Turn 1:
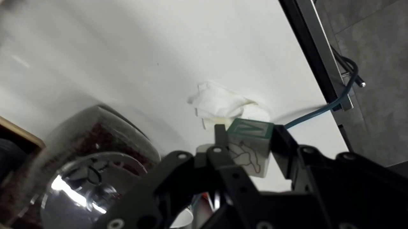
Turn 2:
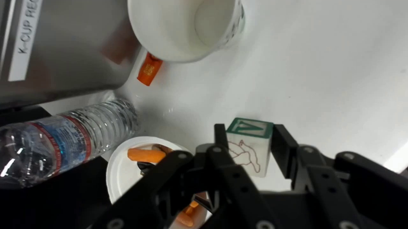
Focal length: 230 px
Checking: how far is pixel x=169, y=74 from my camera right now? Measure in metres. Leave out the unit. 0.314
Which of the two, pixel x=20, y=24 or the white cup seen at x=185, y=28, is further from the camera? white cup seen at x=185, y=28
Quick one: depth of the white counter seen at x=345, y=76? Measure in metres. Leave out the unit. 0.245
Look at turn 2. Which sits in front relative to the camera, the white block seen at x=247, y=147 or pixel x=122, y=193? white block seen at x=247, y=147
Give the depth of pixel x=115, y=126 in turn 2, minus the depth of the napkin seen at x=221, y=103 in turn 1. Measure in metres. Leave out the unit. -0.069
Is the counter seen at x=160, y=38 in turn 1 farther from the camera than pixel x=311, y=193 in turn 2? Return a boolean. True
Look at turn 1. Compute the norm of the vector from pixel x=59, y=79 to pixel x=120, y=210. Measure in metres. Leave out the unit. 0.340
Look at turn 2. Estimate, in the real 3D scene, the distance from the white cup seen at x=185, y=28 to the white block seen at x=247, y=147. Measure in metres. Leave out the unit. 0.167
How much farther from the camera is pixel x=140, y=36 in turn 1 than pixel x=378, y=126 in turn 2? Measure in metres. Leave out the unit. 0.062
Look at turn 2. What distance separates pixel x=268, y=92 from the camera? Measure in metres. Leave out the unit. 0.275
